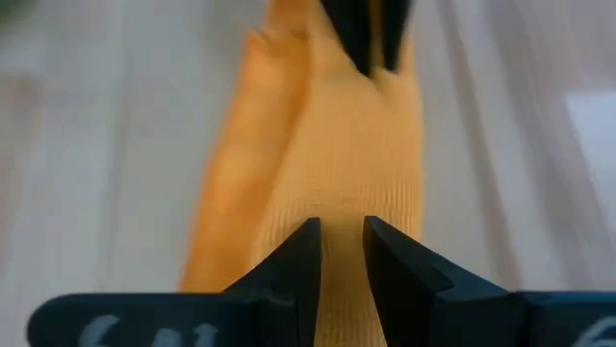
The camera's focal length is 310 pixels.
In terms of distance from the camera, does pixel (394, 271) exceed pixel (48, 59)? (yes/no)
No

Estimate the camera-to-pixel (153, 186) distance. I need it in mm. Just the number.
140

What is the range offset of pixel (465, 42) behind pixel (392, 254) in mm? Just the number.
84

